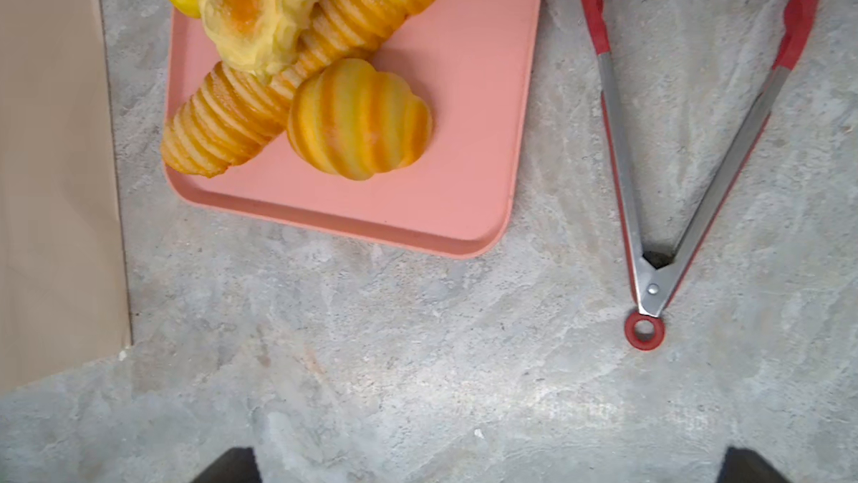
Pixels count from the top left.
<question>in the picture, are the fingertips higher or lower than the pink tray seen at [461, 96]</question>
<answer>lower</answer>
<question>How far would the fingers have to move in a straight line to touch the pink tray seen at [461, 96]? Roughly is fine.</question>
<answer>0.25 metres</answer>
